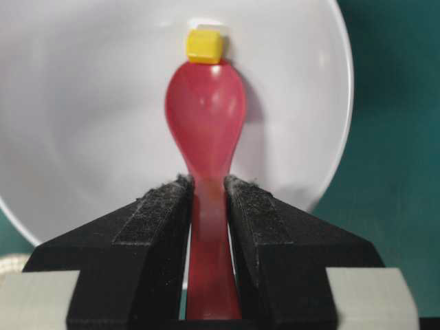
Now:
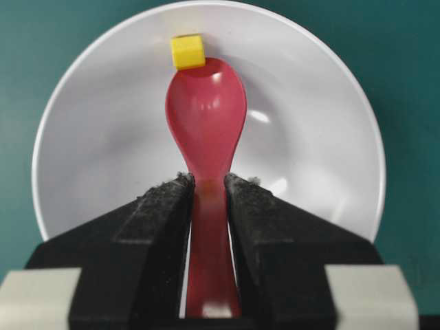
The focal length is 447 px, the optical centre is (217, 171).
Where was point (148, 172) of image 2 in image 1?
[102, 100]
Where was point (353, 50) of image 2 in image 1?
out of view
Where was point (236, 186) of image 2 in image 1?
on the gripper
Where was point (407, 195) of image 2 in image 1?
[383, 114]
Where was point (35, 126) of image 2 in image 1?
out of view
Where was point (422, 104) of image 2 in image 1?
[401, 13]
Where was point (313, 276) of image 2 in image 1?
on the gripper
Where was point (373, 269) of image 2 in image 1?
on the gripper
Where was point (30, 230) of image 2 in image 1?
out of view
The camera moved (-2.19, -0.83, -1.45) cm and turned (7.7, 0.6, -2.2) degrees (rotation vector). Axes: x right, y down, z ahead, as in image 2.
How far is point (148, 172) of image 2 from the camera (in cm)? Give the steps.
In image 1: (102, 100)
Lens distortion: small
Corrected for the turn = (102, 100) rotated by (-7.7, -0.6, 2.2) degrees = (100, 156)
Shift in x = 100 - 148 = -48 px
Pixels from centre = 100 - 217 = -117 px
Depth = (focal length · move right - pixels from centre · move ahead) / shift = (447 · (-2.19) - (-117) · (-1.45)) / (-48) = (-978.93 - 169.65) / (-48) = -1148.58 / (-48) = 23.9 cm
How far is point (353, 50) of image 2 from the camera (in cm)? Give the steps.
In image 1: out of view, so can't triangulate
Estimated depth ≈ 26.2 cm
